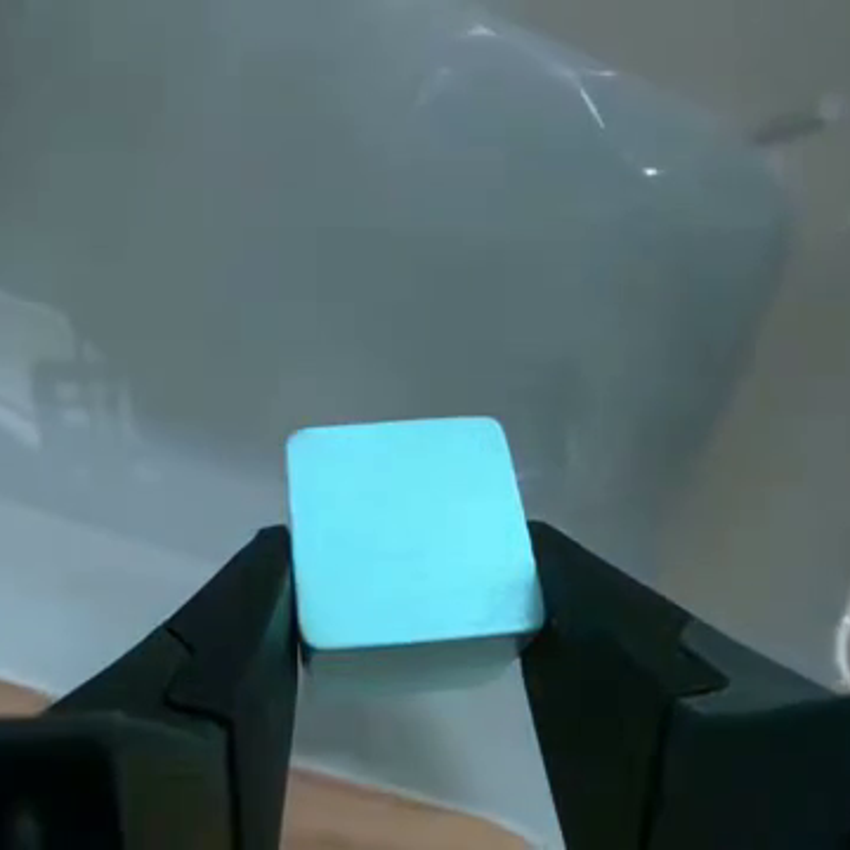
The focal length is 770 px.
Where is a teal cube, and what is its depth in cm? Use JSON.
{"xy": [414, 532], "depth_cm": 9.0}
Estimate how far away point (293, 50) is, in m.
0.15
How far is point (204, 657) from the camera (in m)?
0.07
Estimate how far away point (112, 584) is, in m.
0.16
